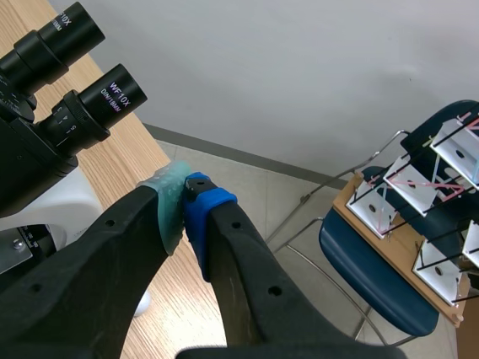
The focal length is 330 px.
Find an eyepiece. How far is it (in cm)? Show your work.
Pixel: (41, 57)
Endpoints: (11, 80), (91, 18)
Size in the image = √((91 − 11)² + (80 − 18)²) = 101 px
Real size ≈ 6.6 cm
Depth = focal length × real size / size in the image = 330 × 6.6 / 101 = 21.6 cm
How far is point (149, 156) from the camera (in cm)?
60.7
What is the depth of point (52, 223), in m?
0.280
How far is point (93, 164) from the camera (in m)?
0.564
